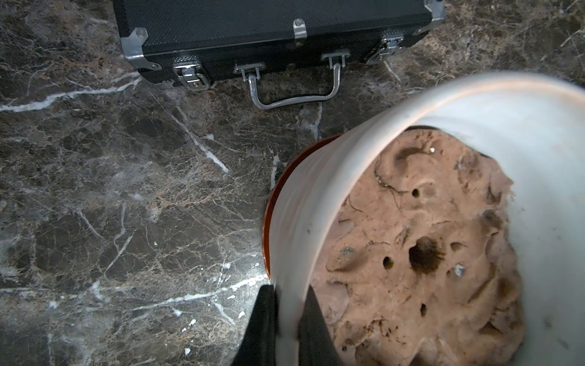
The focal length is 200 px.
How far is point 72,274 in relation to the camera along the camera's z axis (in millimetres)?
218

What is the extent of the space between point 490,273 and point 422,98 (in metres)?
0.127

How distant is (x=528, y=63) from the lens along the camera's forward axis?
0.943 feet

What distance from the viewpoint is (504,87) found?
0.075m

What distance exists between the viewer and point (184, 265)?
23.3cm

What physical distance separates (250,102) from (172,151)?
0.102 meters

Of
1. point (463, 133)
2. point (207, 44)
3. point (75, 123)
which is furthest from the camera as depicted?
point (75, 123)

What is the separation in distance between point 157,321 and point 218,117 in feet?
0.741

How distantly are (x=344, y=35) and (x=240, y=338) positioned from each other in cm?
32.7

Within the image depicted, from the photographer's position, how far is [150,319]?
0.229 metres

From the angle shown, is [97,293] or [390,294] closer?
[390,294]

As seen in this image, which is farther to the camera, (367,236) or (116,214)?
(116,214)

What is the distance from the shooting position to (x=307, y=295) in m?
0.082

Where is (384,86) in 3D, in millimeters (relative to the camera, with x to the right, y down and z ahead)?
(124, -109, 262)

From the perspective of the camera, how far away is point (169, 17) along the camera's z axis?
0.171m

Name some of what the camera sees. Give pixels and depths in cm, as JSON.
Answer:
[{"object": "metal handle", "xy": [295, 100], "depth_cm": 23.6}]

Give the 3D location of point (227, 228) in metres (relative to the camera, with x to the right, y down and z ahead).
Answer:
(-0.070, 0.056, 0.239)

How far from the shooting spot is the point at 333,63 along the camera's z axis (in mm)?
229
